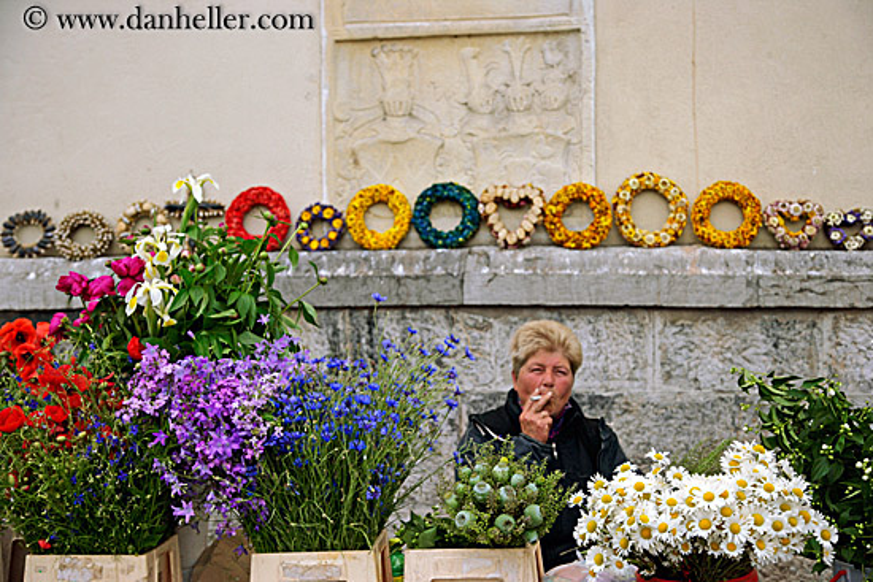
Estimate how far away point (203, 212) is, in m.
3.826
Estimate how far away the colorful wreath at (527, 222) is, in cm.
367.6
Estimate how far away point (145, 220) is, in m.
3.814
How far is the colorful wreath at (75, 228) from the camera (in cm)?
381.1
